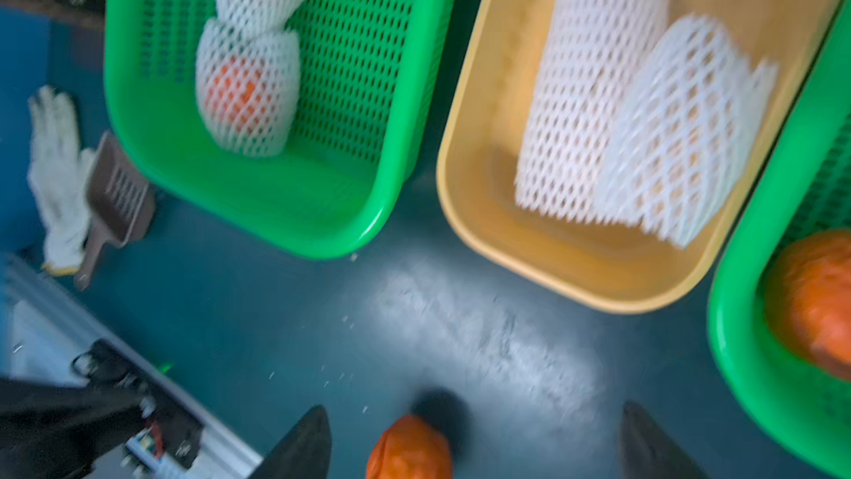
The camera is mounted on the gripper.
I'm trying to aim at the loose orange near (407, 474) — tell me the sideways and up/down shift.
1.8 inches to the left; 8.3 inches down
How far past the fingertips, in the pointing direction, is the loose orange near (407, 474)?
4.7 inches
